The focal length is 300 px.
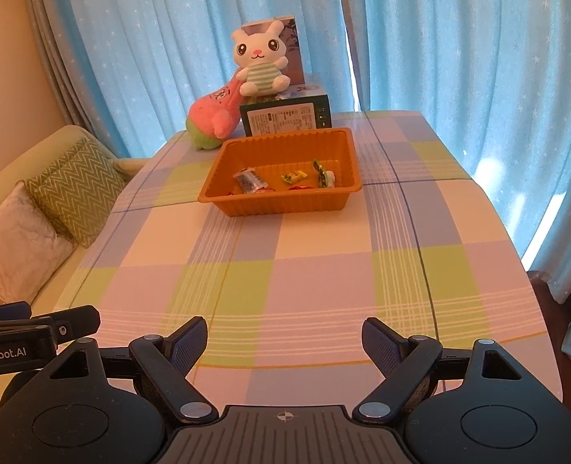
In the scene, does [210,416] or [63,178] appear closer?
[210,416]

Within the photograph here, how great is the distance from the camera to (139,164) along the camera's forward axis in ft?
4.230

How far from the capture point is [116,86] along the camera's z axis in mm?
1177

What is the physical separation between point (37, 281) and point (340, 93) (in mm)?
1327

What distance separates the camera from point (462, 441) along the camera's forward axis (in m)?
0.040

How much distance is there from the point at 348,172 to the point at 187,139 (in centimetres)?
58.2

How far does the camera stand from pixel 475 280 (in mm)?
362

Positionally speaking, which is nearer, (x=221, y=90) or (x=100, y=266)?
(x=100, y=266)

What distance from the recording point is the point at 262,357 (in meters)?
0.340

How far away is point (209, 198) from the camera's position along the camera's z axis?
499 mm

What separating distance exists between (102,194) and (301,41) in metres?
1.026

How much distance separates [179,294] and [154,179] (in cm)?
40.9

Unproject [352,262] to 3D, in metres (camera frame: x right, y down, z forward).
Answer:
(0.096, 0.043, 0.428)

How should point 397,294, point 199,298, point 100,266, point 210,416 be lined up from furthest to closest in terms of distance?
point 100,266 → point 199,298 → point 397,294 → point 210,416

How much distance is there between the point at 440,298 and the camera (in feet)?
1.164

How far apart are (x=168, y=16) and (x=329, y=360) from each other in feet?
3.804

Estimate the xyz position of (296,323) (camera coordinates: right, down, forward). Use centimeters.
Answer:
(1.4, 11.3, 37.0)

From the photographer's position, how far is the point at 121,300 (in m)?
0.442

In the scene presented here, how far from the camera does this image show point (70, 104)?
1.274 metres

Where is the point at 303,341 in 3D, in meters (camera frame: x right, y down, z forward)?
(0.021, 0.130, 0.349)

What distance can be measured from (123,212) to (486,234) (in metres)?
0.733

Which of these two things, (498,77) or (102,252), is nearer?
(102,252)

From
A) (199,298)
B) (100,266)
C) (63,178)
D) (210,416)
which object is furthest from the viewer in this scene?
(63,178)
